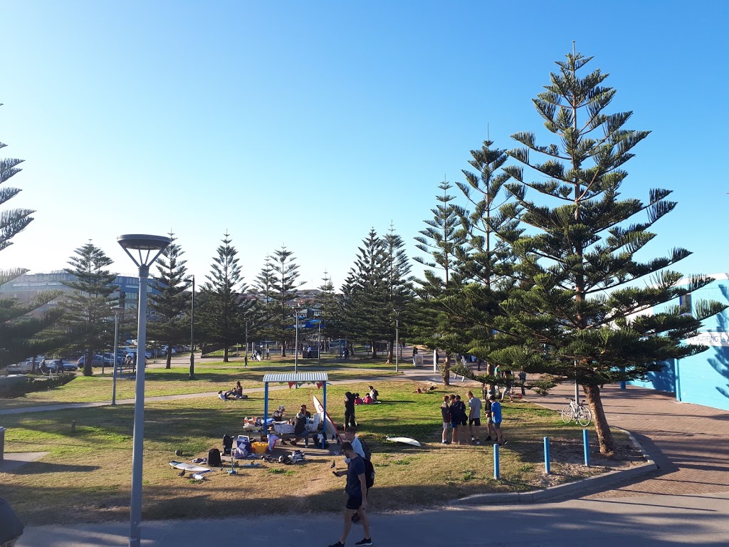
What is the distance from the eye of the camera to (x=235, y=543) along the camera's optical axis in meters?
7.18

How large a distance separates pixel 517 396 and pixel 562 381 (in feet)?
34.4

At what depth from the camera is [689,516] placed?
812 centimetres

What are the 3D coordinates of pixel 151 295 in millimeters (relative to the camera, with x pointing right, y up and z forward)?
(-18617, -1896, 43344)

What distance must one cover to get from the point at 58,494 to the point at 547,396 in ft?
67.6

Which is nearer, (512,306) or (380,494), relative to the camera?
(380,494)

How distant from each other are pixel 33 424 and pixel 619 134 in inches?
849

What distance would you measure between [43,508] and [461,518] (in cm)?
730

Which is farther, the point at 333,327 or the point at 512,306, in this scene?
the point at 333,327

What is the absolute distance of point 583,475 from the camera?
1027cm

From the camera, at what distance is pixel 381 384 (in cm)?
2906

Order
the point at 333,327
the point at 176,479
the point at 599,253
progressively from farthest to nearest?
the point at 333,327 → the point at 599,253 → the point at 176,479

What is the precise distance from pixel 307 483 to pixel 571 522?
494 cm

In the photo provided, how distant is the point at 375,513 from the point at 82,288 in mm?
36959

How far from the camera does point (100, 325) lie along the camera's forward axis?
36.8 m

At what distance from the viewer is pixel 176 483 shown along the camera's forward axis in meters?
10.3

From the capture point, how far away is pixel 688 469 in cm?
1100

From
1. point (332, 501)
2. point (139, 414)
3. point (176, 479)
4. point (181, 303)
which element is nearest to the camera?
point (139, 414)

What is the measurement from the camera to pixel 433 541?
715cm

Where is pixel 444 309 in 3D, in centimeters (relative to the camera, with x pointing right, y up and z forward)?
(403, -181, 2495)

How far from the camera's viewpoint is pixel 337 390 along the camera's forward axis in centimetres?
2658

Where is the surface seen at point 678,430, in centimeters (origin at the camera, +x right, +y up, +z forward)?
(975, -487, 1540)

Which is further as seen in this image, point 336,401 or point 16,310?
point 336,401
